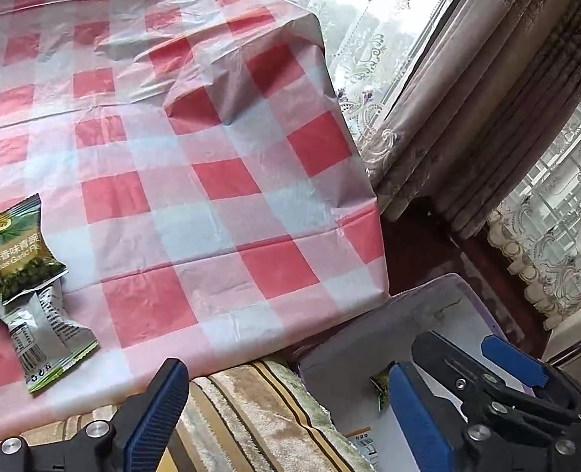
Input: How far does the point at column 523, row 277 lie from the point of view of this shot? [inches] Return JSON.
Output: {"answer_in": 56.6}
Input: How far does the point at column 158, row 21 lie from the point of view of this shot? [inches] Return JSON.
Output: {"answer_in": 15.7}
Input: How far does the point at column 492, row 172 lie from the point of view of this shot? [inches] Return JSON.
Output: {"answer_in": 53.6}
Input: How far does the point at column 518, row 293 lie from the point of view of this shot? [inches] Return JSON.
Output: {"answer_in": 59.3}
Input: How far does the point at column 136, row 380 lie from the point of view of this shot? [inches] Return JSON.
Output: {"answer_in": 6.7}
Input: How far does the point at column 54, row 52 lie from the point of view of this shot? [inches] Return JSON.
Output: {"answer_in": 12.9}
